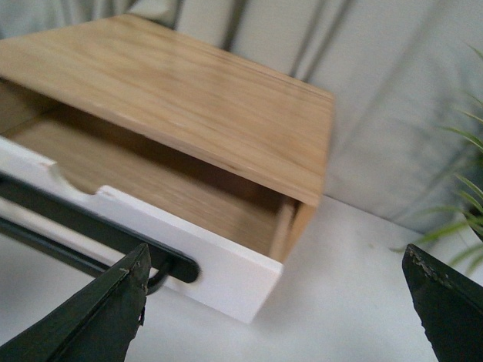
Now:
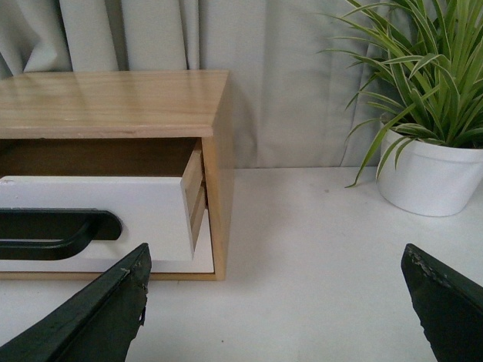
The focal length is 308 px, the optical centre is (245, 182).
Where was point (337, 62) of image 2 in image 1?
[445, 129]
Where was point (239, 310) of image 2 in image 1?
[257, 351]
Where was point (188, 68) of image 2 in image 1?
[293, 76]
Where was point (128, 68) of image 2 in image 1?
[230, 48]
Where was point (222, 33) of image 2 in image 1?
[344, 55]
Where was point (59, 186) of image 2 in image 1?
[158, 223]
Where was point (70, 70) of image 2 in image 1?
[173, 27]
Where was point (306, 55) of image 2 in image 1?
[417, 109]
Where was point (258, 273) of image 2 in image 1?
[284, 316]
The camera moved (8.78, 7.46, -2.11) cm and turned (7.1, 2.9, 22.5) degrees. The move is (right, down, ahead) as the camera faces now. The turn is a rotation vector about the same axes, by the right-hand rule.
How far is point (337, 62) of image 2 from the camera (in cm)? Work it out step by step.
Same point in image 1: (445, 129)
Lens distortion: small
Corrected for the turn = (445, 129) rotated by (-7.1, -2.9, -22.5) degrees = (393, 102)
Parallax in x = 393 − 337 = 56 px
Pixels from centre = 393 − 245 = 148 px
Depth = (focal length × move right − pixels from centre × move ahead) ÷ parallax = (308 × 8.78 − 148 × (-2.11)) ÷ 56 = (2704.24 − (-312.28)) ÷ 56 = 3016.52 ÷ 56 = 53.9 cm
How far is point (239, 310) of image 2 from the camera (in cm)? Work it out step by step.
Same point in image 1: (257, 351)
Lens distortion: small
Corrected for the turn = (257, 351) rotated by (-7.1, -2.9, -22.5) degrees = (318, 386)
Parallax in x = 318 − 239 = 79 px
Pixels from centre = 318 − 245 = 73 px
Depth = (focal length × move right − pixels from centre × move ahead) ÷ parallax = (308 × 8.78 − 73 × (-2.11)) ÷ 79 = (2704.24 − (-154.03)) ÷ 79 = 2858.27 ÷ 79 = 36.2 cm
